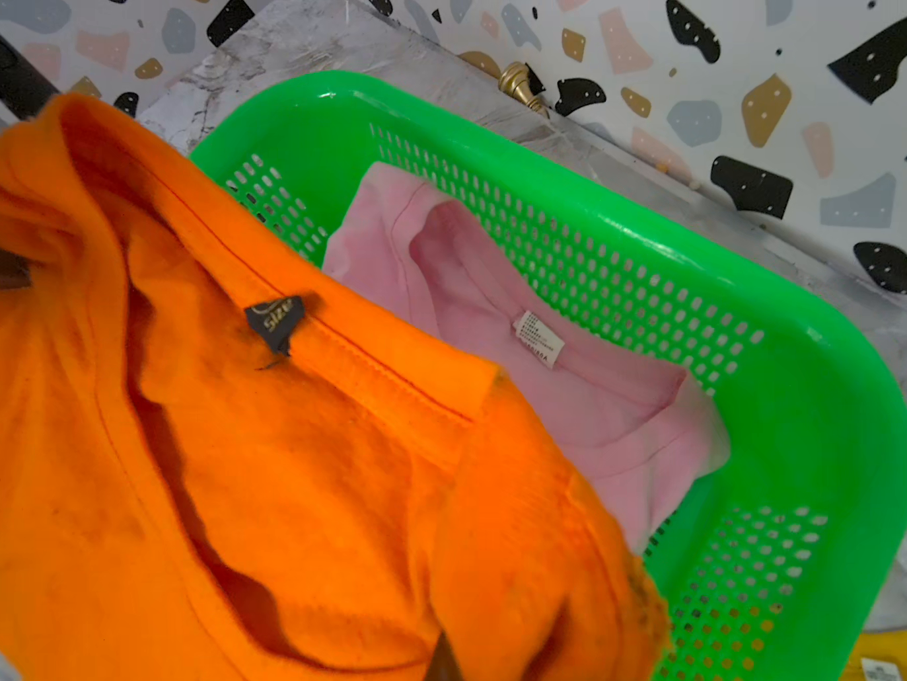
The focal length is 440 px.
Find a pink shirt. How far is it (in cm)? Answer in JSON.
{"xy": [586, 399], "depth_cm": 24.9}
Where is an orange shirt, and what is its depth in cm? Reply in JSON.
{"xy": [207, 516], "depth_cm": 13.2}
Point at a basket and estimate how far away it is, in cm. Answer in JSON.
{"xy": [840, 439], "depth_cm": 17.6}
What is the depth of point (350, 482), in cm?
12.1
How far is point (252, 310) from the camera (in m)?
0.120
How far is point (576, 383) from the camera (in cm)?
25.4
